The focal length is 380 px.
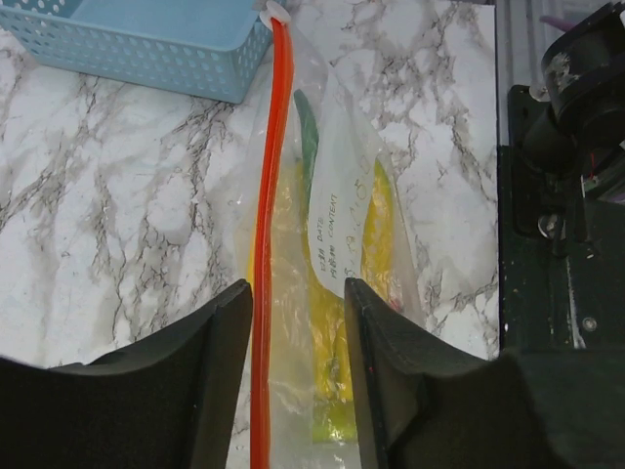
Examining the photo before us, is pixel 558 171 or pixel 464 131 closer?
pixel 558 171

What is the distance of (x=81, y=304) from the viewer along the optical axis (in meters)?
0.348

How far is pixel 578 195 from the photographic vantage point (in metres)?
0.393

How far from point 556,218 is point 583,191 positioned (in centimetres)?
5.4

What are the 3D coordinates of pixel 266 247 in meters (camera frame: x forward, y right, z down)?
(0.152, -0.020, 0.003)

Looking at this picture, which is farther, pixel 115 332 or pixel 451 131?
pixel 451 131

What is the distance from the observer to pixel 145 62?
0.411 metres

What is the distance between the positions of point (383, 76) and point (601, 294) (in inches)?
13.12

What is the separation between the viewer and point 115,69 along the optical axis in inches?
17.19

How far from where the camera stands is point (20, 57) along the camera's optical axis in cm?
47.4

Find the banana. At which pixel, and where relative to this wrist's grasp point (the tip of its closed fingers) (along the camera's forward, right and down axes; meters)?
[376, 230], offset (0.098, 0.046, -0.025)

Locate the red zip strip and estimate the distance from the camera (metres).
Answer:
(268, 205), 0.159 metres

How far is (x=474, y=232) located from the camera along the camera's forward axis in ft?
1.264

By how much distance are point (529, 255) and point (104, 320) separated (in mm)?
406

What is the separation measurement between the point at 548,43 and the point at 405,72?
0.202 meters

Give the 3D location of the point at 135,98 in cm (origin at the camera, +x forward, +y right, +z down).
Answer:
(44.9, -21.4, -16.7)

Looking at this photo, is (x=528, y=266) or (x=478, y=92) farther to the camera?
(x=478, y=92)

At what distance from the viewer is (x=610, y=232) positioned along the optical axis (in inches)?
15.07

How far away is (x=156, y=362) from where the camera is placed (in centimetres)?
6.9
